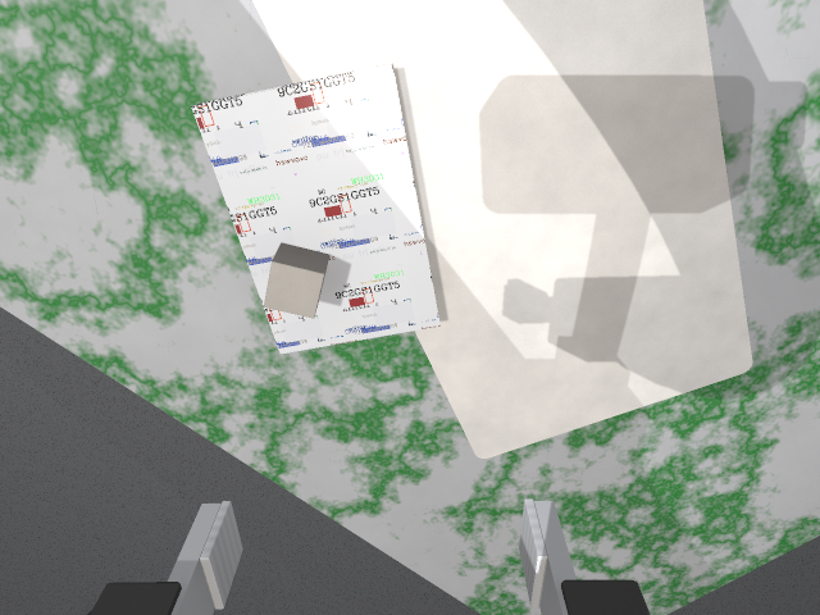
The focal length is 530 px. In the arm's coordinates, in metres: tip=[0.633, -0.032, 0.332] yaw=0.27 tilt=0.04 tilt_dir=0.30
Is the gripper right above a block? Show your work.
Block: at (296, 279)
Where the gripper would land: (386, 215)
Error right in the picture: about -0.056 m
Error up in the picture: about -0.028 m
Picture right, in the arm's axes = (cos(yaw), sin(yaw)) = (cos(0.27), sin(0.27)) = (0.964, 0.267)
Picture up, in the arm's axes = (-sin(yaw), cos(yaw)) = (-0.267, 0.964)
Move = error right * picture right + error up * picture up = -0.056 * (0.964, 0.267) + (-0.028) * (-0.267, 0.964) = (-0.047, -0.042) m
Goal = tip + move = (0.633, -0.032) + (-0.047, -0.042) = (0.586, -0.074) m
Distance to move = sqrt((-0.047)^2 + (-0.042)^2) = 0.063 m
Lined up (within 0.02 m)? 0.063 >= 0.02, so no
